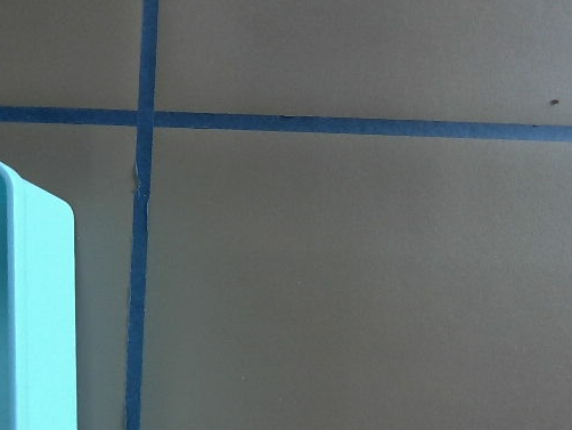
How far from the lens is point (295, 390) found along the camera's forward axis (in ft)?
1.09

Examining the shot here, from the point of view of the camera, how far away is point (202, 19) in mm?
343

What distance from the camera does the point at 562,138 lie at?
0.35m

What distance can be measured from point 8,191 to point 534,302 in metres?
0.31

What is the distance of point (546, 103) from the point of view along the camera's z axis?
35.4 centimetres

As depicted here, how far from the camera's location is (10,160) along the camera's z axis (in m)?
0.33

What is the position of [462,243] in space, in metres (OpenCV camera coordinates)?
(0.113, 0.019, 0.345)

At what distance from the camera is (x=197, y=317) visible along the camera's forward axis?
331 mm

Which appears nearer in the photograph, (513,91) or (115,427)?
(115,427)

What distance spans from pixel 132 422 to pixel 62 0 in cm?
27.4

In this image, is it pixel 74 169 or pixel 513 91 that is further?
pixel 513 91

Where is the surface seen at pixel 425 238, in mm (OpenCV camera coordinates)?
(90, 16, 344)

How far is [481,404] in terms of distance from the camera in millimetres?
339

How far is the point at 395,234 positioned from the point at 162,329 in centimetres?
16.1

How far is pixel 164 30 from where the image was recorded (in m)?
0.34

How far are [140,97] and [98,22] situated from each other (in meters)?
0.06

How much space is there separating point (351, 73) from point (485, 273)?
0.15m

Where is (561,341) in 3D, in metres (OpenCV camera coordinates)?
(0.177, 0.082, 0.345)

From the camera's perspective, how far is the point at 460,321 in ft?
1.12

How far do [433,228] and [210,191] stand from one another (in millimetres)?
146
